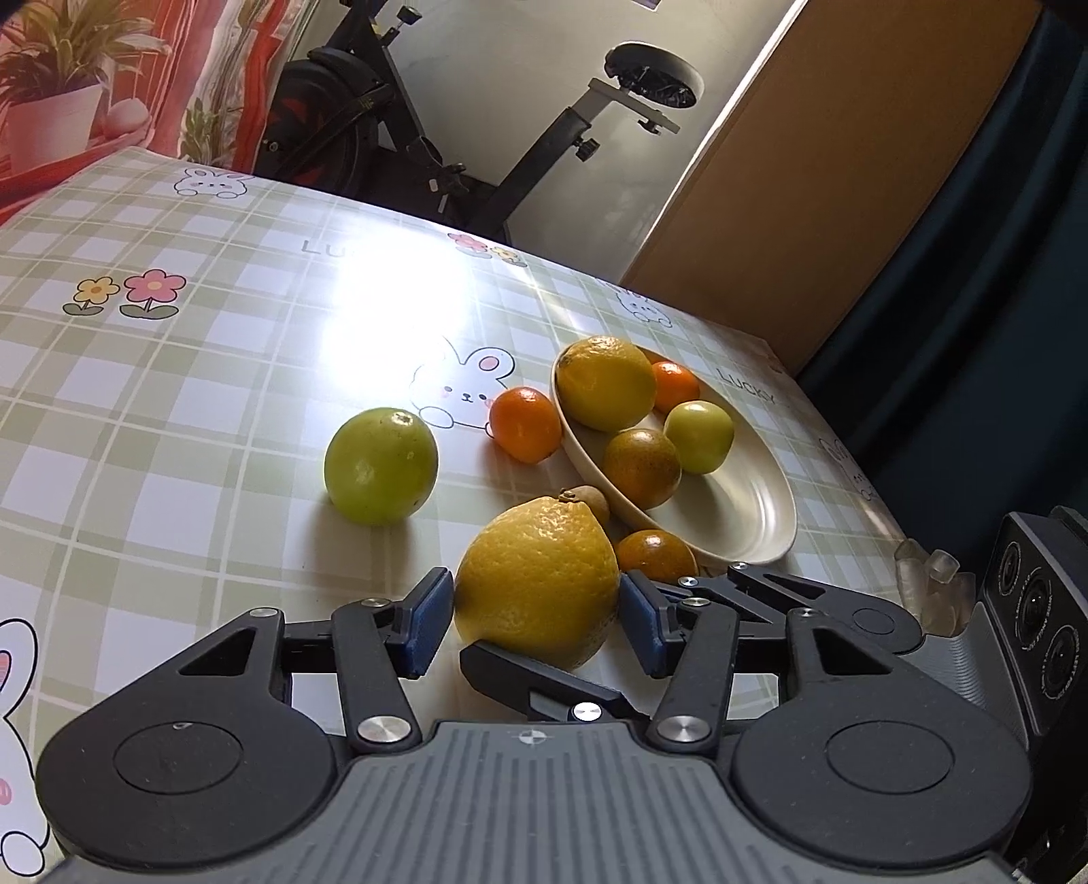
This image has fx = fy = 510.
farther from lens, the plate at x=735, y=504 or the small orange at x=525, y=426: the plate
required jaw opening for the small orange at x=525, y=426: 0.04 m
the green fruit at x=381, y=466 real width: 0.04 m
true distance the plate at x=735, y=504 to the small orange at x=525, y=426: 0.17 m
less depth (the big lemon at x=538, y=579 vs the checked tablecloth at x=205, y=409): the big lemon
